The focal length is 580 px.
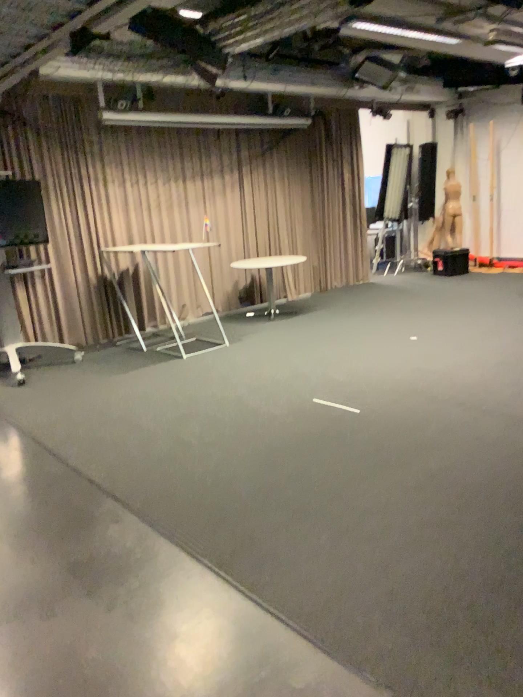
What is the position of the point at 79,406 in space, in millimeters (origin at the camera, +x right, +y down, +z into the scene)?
(-1427, 511, 4531)

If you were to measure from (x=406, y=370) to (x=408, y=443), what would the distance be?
148 centimetres

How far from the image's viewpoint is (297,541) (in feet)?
8.40

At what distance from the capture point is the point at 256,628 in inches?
80.9

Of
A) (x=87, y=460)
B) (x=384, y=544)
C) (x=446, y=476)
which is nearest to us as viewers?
(x=384, y=544)

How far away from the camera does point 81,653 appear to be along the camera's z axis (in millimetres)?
2006

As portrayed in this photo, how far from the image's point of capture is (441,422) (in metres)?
3.74

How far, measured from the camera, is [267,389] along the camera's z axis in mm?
4699

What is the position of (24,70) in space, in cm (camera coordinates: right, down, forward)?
(-103, -118, 252)

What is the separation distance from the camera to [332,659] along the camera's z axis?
1904mm

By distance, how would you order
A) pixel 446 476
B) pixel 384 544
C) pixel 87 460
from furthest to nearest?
pixel 87 460 > pixel 446 476 > pixel 384 544

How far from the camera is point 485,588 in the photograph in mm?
2186

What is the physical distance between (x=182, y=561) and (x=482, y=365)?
3.15 meters

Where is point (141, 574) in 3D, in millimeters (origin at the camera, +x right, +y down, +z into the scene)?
(-499, 984, 2422)

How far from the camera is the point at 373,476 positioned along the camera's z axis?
3.10 metres

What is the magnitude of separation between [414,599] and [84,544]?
1491 millimetres

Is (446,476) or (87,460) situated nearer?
(446,476)

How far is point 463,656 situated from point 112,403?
10.9ft

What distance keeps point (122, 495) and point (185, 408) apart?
52.2 inches

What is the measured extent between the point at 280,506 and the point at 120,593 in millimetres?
885

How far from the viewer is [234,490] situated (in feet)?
10.0

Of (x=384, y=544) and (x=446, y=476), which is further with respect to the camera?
(x=446, y=476)
